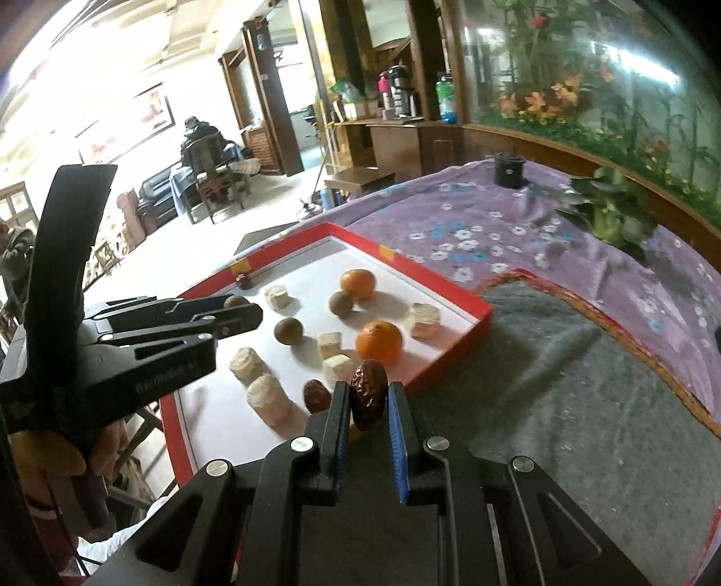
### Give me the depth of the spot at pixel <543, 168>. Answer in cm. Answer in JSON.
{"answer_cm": 50}

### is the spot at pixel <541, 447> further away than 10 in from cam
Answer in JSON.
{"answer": false}

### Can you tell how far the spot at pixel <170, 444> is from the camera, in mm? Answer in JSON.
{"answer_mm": 151}

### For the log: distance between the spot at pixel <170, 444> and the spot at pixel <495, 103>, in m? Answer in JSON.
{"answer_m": 1.64}

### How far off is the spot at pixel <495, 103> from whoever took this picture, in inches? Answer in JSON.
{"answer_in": 38}

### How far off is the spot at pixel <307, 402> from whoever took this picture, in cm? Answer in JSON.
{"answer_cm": 18}

